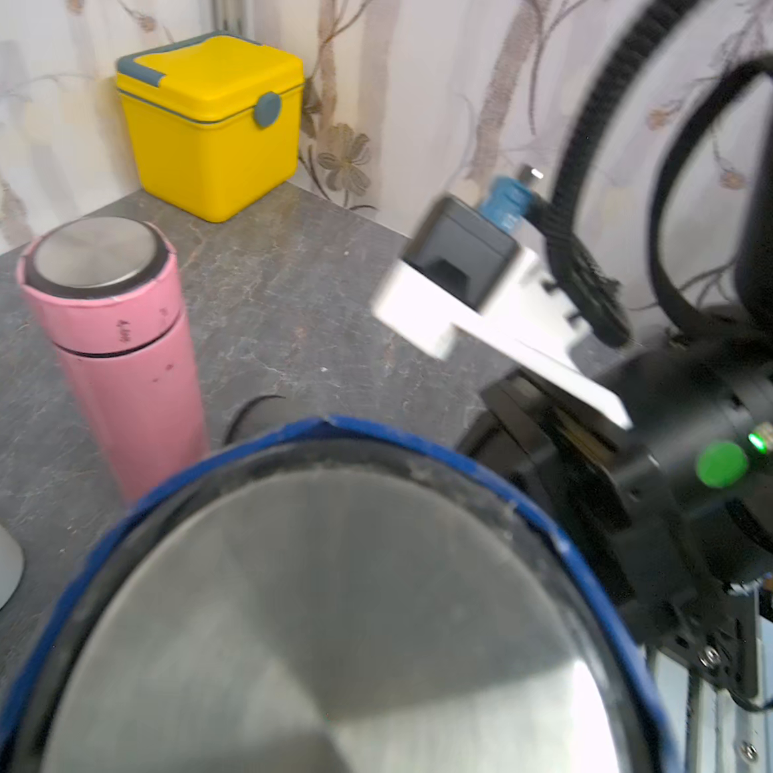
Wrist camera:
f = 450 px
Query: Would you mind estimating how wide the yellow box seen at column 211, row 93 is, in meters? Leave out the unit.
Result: 0.237
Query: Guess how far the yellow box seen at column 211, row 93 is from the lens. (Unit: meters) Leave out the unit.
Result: 0.510
